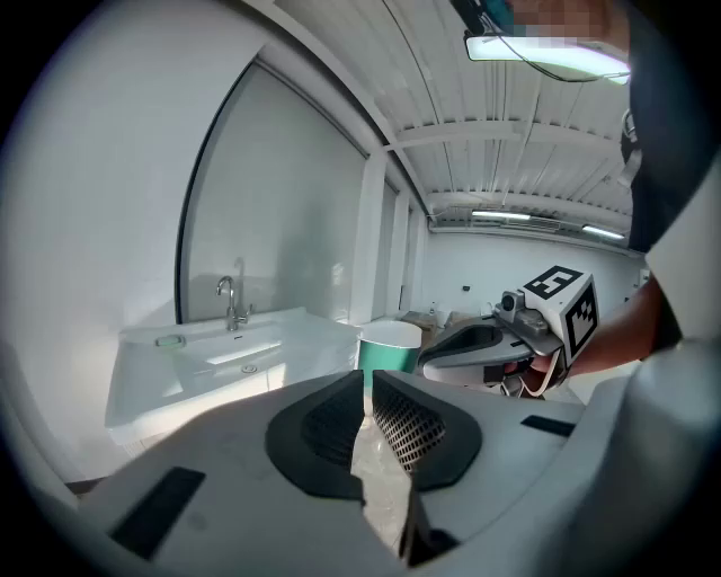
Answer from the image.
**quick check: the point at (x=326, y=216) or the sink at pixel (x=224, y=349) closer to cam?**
the sink at pixel (x=224, y=349)

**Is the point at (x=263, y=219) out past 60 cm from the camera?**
yes

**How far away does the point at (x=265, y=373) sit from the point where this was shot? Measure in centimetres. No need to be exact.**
around 39 cm

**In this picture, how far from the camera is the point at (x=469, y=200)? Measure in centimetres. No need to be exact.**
around 275 cm

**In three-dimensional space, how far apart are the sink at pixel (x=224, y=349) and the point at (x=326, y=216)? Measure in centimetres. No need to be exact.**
around 119 cm

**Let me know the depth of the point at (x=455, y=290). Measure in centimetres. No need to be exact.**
around 401 cm

